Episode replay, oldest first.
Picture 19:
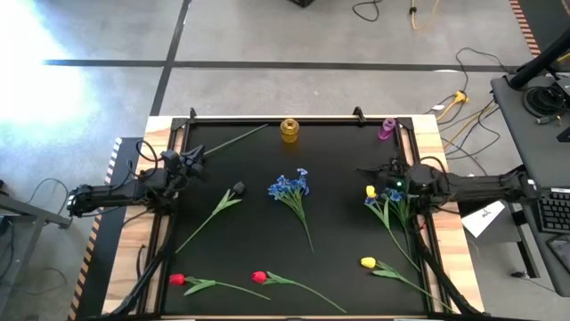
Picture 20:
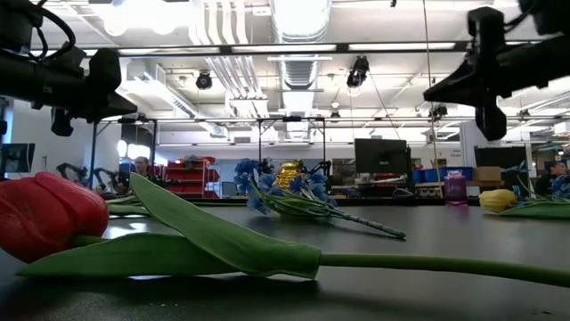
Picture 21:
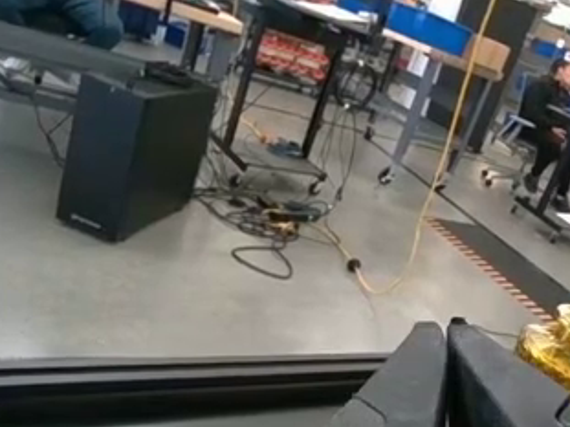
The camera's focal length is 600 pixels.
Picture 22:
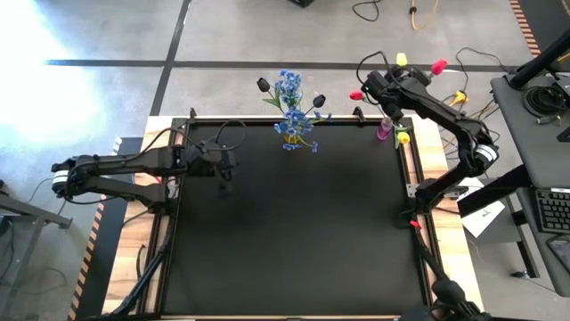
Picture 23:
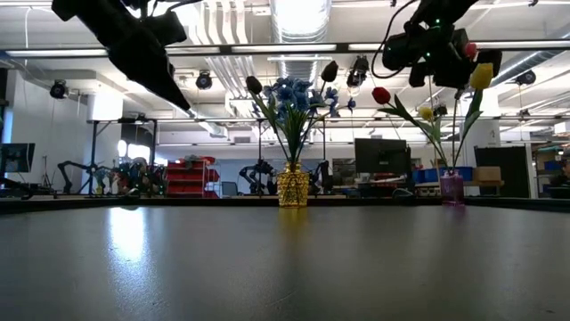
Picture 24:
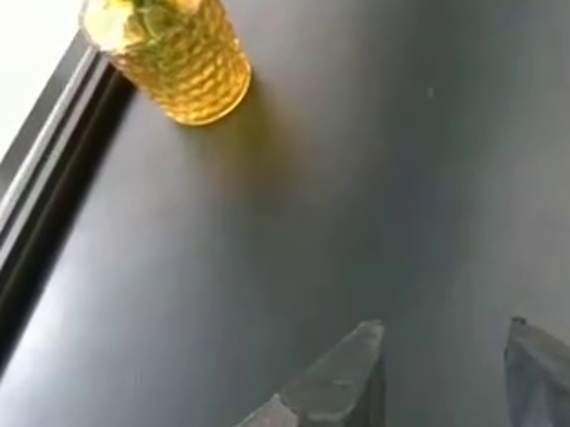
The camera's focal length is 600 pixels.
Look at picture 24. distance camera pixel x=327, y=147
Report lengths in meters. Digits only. 0.34
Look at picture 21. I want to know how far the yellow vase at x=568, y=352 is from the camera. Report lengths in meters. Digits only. 0.38
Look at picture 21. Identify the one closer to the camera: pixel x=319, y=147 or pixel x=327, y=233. pixel x=327, y=233
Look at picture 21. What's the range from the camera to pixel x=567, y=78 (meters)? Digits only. 4.71
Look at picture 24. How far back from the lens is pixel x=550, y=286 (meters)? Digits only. 0.26
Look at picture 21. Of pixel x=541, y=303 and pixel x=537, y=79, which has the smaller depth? pixel x=541, y=303
